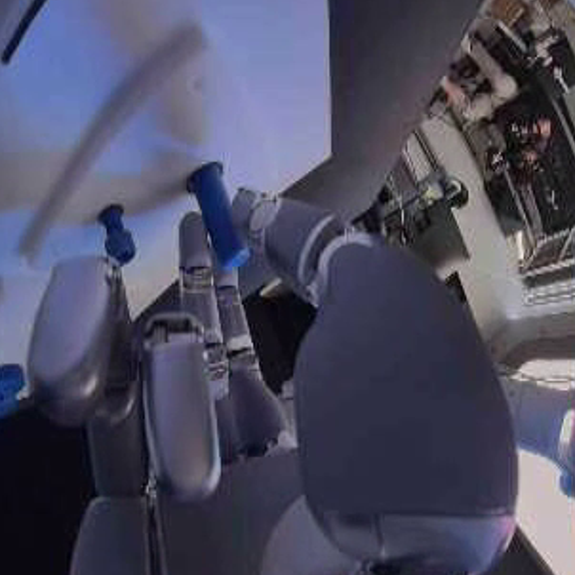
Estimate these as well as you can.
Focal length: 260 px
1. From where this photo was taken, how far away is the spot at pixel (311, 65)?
4.5 in
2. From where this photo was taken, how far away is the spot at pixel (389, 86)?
6.8 in
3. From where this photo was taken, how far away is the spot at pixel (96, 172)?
3.2 in
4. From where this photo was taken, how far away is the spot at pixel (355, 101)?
6.7 in
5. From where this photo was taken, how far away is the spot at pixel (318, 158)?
8.6 in
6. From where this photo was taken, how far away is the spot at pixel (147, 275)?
7.5 in
